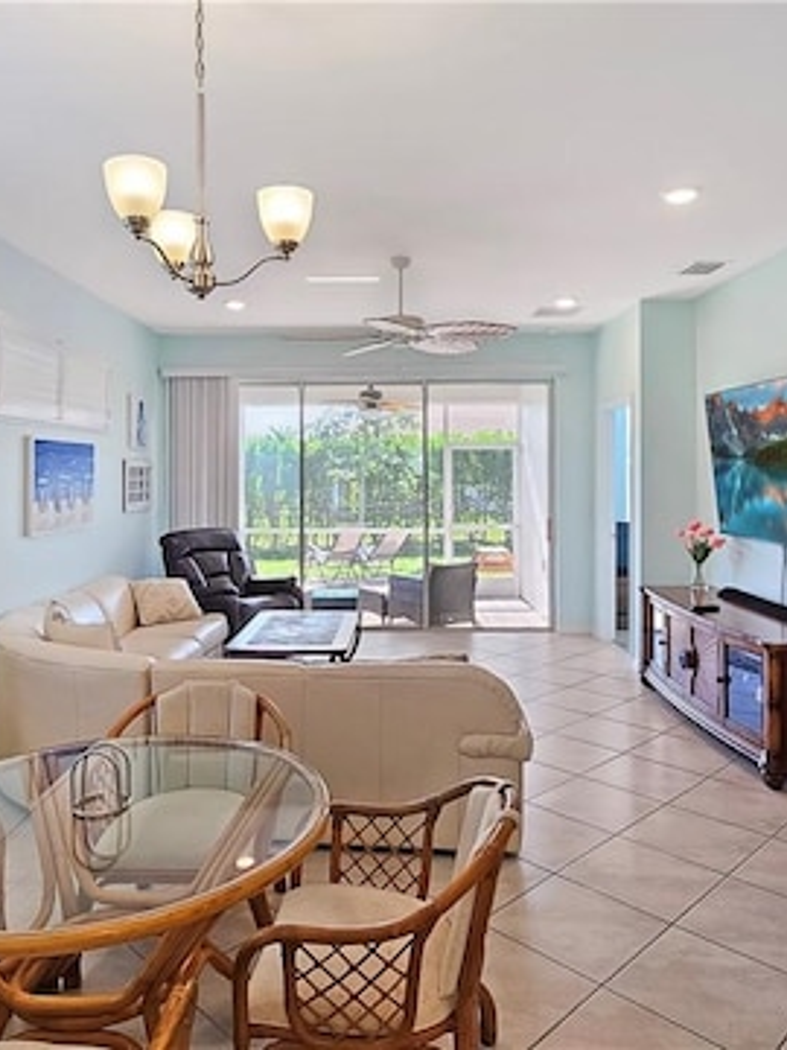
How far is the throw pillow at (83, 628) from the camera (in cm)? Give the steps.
Edges: (42, 623), (114, 631)
Physical size ≈ 37.4 cm
Apparent size = √((114 − 42)² + (631 − 623)²) = 72 px
Focal length ≈ 800 px
Depth = focal length × physical size / apparent size = 800 × 37.4 / 72 = 415.6 cm
